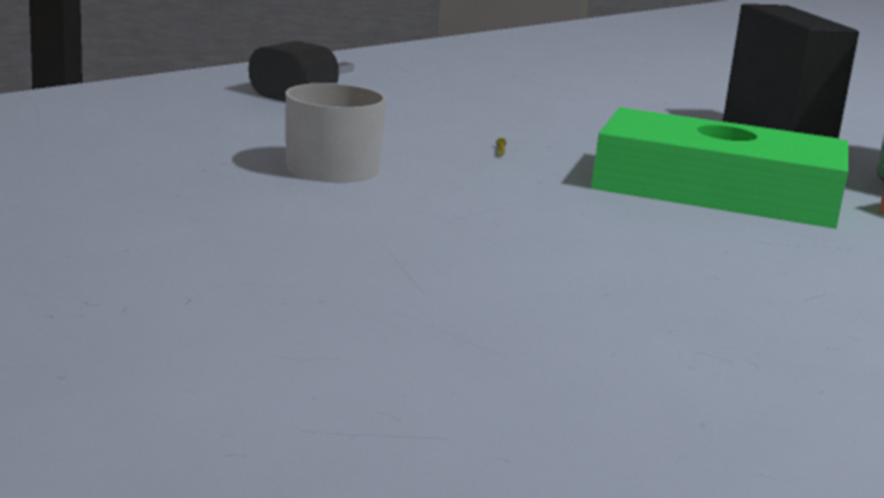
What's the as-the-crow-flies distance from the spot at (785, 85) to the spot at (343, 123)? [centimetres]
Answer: 22.5
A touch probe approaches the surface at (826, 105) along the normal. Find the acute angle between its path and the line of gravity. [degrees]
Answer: 90
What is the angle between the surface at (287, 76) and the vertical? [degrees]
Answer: 0
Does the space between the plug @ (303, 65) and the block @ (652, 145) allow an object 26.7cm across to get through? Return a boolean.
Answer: false
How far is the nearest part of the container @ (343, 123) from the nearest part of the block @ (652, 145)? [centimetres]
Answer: 8.9
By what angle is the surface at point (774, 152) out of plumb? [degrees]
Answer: 89
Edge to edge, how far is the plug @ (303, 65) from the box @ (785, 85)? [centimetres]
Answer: 19.5
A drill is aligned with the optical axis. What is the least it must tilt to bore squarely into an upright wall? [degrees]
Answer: 20
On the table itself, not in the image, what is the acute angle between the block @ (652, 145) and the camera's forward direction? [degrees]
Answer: 74
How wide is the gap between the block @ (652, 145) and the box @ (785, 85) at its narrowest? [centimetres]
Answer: 4.3
